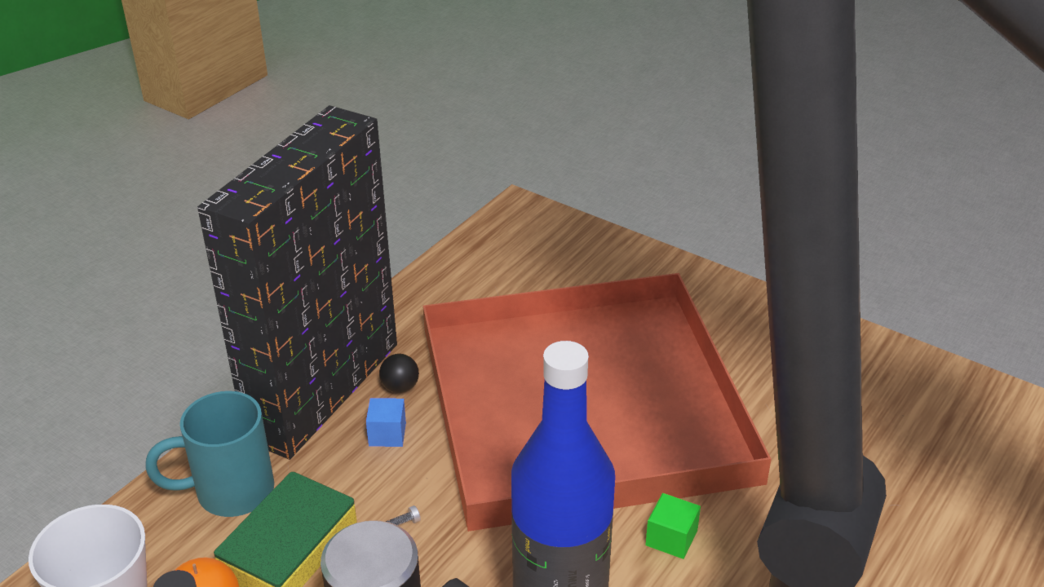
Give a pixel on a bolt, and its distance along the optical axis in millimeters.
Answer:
(407, 517), 1095 millimeters

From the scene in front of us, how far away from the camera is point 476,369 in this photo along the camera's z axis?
1.260m

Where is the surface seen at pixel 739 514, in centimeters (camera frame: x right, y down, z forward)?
(19.6, 19.9, 110.9)

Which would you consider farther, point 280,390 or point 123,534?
point 280,390

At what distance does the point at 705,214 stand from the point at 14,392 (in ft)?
5.329

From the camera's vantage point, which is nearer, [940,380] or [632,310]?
[940,380]

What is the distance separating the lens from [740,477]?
3.684 ft

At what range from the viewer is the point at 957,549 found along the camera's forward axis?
1.076m

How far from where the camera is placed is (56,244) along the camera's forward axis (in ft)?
9.622

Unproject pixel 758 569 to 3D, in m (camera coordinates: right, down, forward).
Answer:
(0.205, 0.238, 1.060)

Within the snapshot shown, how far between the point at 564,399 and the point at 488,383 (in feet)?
1.374

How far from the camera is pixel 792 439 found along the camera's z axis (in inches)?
30.85

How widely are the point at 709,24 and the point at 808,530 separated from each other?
3219 mm

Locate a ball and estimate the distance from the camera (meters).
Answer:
(399,373), 1.211 meters

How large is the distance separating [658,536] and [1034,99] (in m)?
2.840

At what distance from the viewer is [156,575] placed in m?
1.057

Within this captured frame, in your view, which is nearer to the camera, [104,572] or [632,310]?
[104,572]

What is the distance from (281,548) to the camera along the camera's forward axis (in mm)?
1038

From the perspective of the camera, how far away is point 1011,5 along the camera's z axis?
1.890 feet
